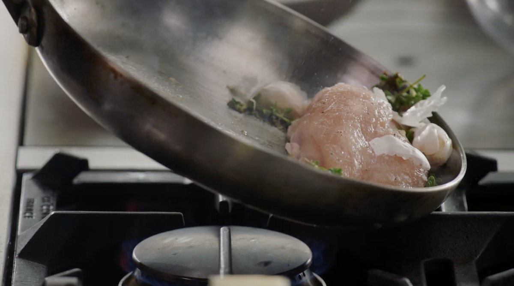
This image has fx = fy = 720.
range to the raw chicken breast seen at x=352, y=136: 439 millimeters
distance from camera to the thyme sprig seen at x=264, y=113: 491 millimeters
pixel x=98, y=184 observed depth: 528 millimeters
